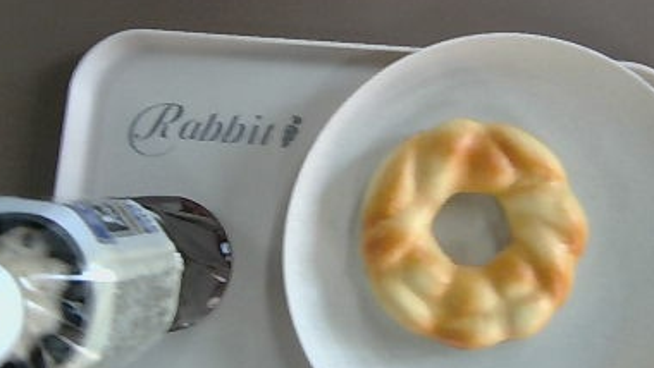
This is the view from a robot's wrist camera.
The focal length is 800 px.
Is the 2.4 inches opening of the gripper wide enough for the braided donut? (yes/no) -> no
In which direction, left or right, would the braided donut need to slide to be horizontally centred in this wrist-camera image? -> left
